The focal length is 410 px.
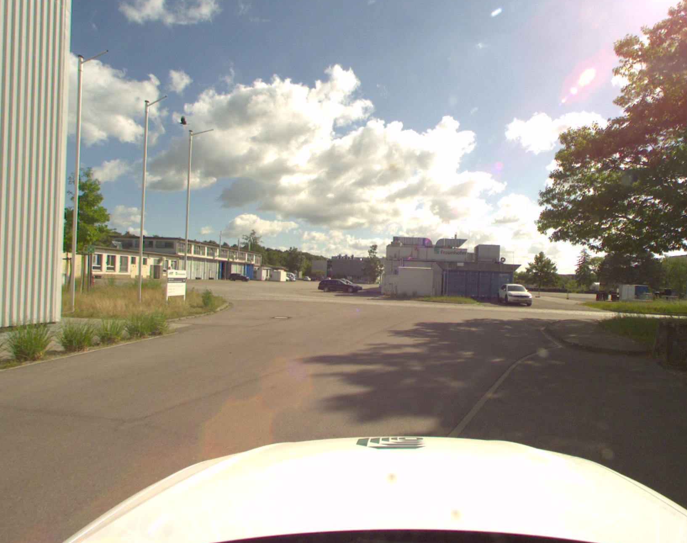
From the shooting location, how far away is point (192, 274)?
82372mm

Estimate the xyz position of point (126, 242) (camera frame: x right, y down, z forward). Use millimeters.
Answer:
(-38507, -5096, 78161)

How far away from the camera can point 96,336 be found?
8004mm

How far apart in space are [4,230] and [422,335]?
9.34m

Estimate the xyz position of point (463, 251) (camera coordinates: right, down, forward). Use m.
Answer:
(12.83, -2.10, 41.97)

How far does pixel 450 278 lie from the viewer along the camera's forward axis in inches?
1419

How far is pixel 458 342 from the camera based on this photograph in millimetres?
9692

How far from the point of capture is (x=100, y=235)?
20.5 meters

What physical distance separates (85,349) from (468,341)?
26.1ft

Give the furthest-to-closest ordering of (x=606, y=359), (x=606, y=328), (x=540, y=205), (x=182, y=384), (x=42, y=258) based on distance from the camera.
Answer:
1. (x=540, y=205)
2. (x=606, y=328)
3. (x=42, y=258)
4. (x=606, y=359)
5. (x=182, y=384)

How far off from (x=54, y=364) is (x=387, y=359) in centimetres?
524

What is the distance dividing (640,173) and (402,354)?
11259 mm

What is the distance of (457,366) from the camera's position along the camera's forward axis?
7.21 meters

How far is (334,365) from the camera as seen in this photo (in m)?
6.90

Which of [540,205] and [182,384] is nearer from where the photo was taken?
[182,384]

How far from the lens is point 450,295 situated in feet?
118

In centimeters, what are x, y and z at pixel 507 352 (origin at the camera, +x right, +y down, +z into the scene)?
(357, 172, 843)

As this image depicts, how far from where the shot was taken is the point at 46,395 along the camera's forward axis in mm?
4960

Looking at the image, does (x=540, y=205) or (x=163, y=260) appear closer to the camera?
(x=540, y=205)

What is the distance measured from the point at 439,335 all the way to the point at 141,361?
692 cm

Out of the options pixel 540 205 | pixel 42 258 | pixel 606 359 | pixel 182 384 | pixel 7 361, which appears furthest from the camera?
pixel 540 205

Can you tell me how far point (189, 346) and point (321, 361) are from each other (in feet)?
9.47

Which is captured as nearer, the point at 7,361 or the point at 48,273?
the point at 7,361
